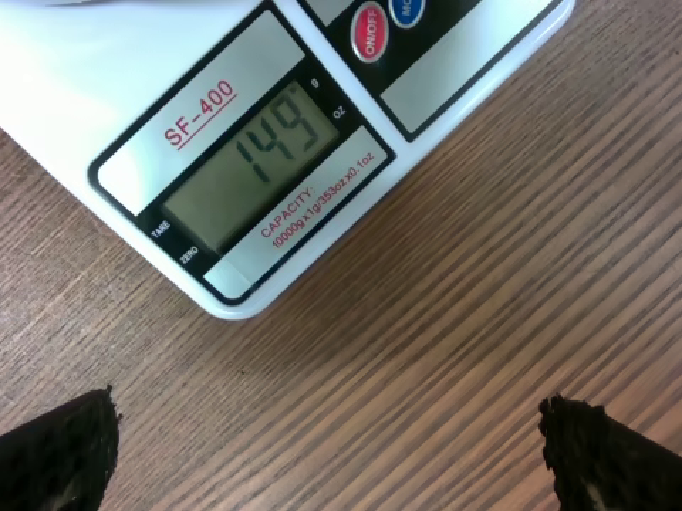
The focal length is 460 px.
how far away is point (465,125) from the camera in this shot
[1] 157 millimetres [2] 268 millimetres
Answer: 1
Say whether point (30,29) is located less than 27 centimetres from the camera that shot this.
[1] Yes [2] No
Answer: 1
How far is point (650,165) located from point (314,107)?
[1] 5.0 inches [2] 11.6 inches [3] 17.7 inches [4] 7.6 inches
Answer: 1
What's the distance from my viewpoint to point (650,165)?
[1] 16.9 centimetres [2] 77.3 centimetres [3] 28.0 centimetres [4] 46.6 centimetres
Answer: 1
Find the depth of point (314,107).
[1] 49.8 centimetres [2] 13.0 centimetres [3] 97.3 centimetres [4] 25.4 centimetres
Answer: 2
